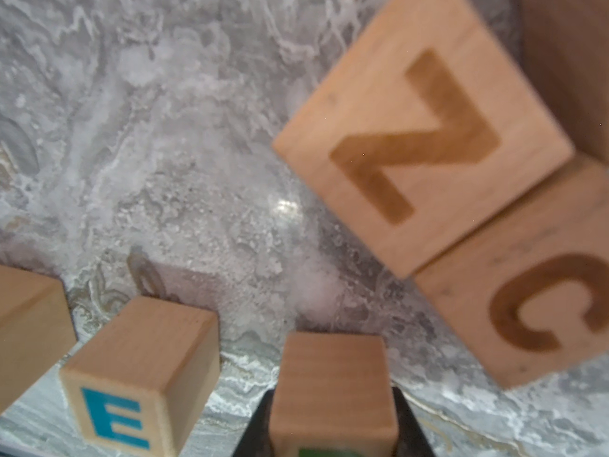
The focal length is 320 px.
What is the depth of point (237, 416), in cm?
12.5
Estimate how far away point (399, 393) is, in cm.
8.9
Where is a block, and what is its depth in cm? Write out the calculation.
Pixel: (422, 135)
Edges: (350, 48), (487, 218)
Apparent size = √((487 - 350)² + (218 - 48)²) = 218 px
Physical size ≈ 2.9 cm
Distance from the camera = focal length · physical size / apparent size = 320 · 2.9 / 218 = 4.3 cm
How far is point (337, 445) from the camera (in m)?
0.07
